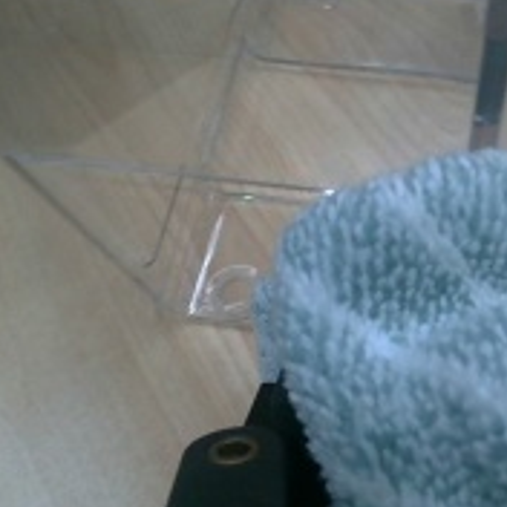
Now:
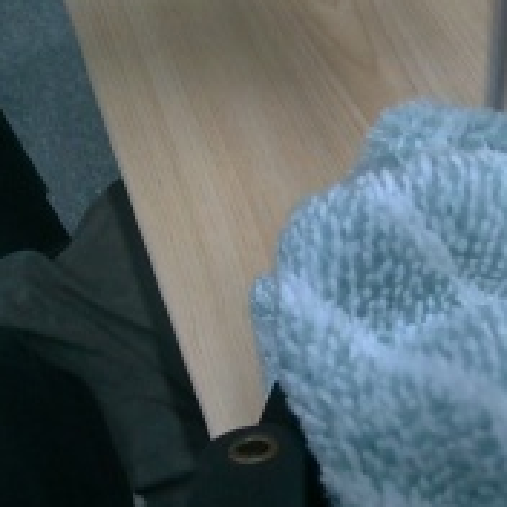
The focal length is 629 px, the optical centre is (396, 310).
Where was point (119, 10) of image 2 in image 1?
out of view
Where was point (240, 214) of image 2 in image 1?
out of view
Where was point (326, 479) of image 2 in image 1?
moved
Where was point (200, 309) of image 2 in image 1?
out of view
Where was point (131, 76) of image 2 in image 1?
out of view
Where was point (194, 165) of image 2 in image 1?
out of view
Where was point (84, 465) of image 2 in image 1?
out of view
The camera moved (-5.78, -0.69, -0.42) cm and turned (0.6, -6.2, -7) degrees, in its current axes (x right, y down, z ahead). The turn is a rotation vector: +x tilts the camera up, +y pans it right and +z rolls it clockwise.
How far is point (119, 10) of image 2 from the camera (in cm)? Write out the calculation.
Same point in image 1: out of view, so can't triangulate
Depth by eye ≈ 26.0 cm
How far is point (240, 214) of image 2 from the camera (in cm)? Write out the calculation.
Same point in image 1: out of view, so can't triangulate
Depth by eye ≈ 21.4 cm
